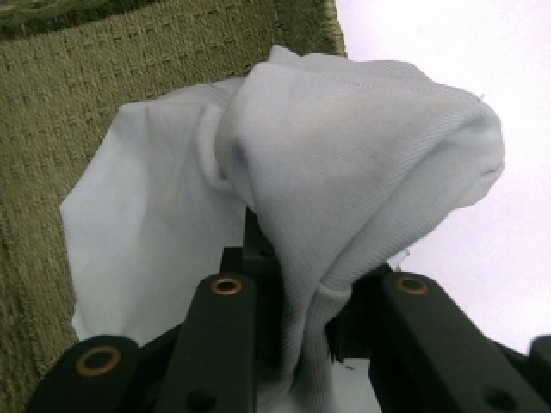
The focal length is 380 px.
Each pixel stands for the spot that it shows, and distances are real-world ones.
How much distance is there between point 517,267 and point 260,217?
1.019 ft

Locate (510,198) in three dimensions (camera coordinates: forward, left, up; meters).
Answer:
(0.315, -0.193, 0.006)

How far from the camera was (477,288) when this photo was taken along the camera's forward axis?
1.031 ft

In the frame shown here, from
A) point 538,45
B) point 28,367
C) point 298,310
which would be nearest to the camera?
point 298,310

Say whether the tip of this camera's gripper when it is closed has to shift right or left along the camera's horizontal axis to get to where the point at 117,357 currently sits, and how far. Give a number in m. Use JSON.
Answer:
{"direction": "left", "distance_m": 0.029}

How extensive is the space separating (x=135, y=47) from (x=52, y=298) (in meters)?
0.203

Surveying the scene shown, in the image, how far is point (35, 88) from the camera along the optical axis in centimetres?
27.4

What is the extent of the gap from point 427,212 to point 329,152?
0.026 m

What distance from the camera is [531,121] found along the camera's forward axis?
0.315 metres

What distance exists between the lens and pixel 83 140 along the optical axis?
0.913ft

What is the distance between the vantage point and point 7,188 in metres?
0.274

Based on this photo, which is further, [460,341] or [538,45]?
[538,45]

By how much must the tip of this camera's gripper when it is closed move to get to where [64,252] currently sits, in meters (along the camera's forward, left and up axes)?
(0.164, 0.165, -0.033)

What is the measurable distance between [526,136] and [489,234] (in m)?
0.086

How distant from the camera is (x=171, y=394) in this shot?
4.8cm

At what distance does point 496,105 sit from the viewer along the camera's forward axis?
313 mm

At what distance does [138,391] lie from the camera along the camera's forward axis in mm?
57

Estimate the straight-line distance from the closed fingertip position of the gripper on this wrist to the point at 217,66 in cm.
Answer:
21.2

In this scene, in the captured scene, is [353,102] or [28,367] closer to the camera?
[353,102]

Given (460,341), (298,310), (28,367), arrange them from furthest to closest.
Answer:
(28,367) > (298,310) > (460,341)

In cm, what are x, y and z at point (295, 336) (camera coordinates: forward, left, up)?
(8.4, -0.4, -2.9)

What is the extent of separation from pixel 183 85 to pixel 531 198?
29.6cm

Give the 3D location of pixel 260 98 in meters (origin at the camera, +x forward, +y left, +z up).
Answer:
(0.096, 0.004, 0.028)

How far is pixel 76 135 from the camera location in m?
0.278

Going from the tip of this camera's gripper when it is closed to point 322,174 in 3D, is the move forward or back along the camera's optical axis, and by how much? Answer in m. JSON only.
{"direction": "back", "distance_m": 0.028}

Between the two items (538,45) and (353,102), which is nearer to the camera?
(353,102)
